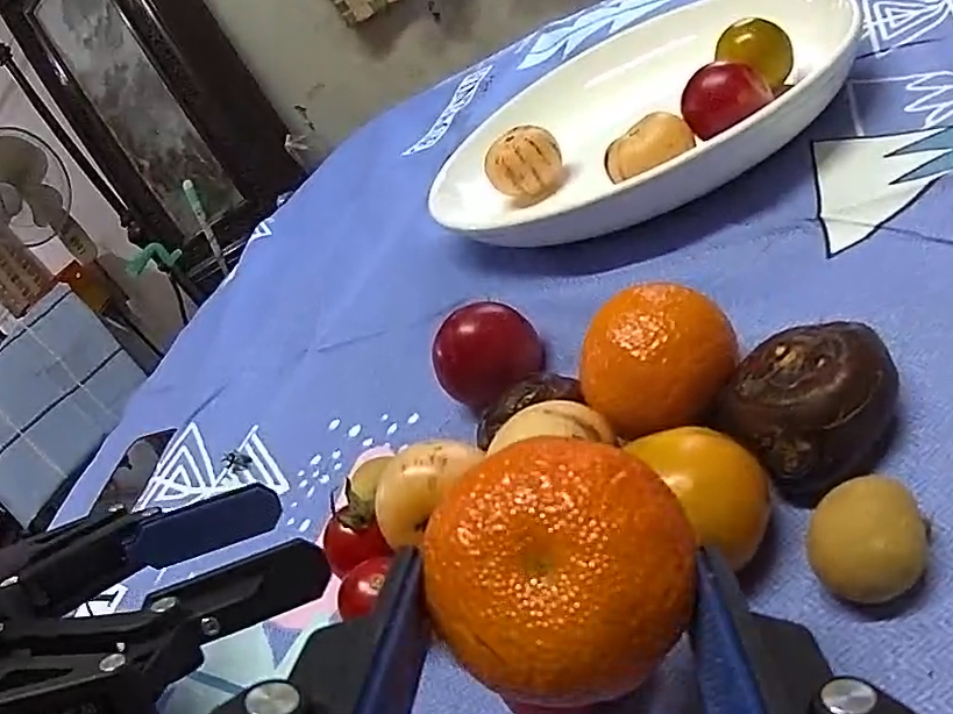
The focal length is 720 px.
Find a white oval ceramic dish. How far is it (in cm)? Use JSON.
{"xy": [640, 71], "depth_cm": 44.1}
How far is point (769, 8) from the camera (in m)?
0.379
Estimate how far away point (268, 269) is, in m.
0.573
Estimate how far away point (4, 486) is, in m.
0.882
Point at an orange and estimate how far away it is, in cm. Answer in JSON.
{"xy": [562, 549], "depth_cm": 10.4}
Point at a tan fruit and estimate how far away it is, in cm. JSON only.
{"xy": [420, 476], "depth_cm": 20.2}
